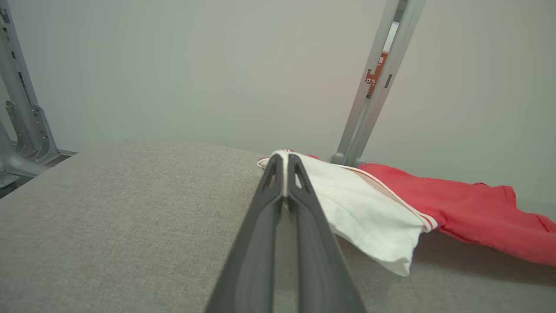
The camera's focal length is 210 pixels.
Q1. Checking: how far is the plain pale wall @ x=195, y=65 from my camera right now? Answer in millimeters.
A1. 578 millimeters.

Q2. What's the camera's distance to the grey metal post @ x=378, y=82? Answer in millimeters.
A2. 568 millimeters.

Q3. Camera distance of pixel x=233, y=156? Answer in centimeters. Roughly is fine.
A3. 35 centimeters.

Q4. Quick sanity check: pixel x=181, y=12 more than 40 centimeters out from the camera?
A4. Yes.

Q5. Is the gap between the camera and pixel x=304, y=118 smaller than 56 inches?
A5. Yes.

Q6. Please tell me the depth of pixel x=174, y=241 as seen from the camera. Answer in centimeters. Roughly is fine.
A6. 19 centimeters.

